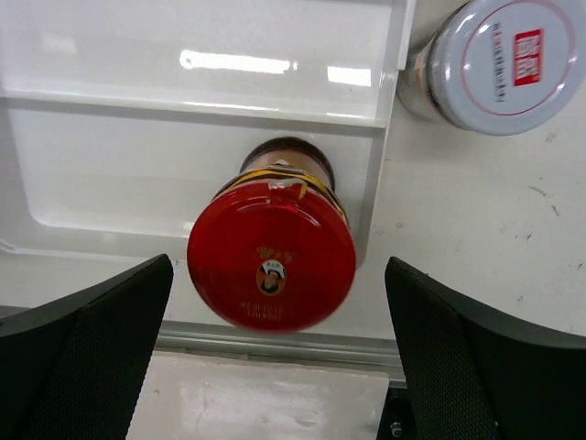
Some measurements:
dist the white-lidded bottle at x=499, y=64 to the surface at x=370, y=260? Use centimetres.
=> 17.0 centimeters
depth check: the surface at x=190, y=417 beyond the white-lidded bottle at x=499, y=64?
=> yes
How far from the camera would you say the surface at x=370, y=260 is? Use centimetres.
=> 28.6 centimeters
